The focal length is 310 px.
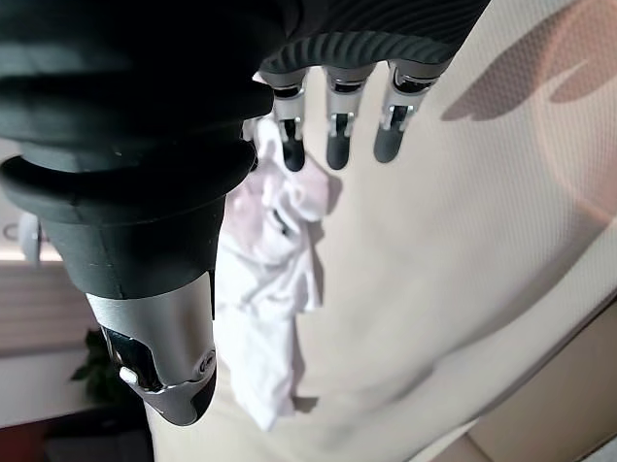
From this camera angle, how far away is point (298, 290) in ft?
0.842

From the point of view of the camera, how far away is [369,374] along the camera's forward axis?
25.4 cm

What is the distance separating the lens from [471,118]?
0.196 meters

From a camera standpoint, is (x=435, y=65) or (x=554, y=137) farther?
(x=554, y=137)

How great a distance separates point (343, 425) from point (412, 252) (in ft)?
0.627

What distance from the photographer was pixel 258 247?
25.9 centimetres

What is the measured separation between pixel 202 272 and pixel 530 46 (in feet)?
0.698

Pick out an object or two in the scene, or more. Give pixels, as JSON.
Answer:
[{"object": "white cloth", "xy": [270, 279]}]

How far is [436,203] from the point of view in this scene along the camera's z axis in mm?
212

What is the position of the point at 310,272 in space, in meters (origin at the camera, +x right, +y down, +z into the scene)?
(0.002, 0.035, 0.254)

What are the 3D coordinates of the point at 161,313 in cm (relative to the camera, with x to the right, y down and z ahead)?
(-3.0, 1.7, 6.0)

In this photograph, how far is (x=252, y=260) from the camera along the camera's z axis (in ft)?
0.853

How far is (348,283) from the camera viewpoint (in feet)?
0.812

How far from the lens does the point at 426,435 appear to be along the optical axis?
293mm

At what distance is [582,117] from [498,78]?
0.049m

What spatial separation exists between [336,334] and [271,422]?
0.108m

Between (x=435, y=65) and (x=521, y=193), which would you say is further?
(x=521, y=193)

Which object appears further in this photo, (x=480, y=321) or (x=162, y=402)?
(x=480, y=321)
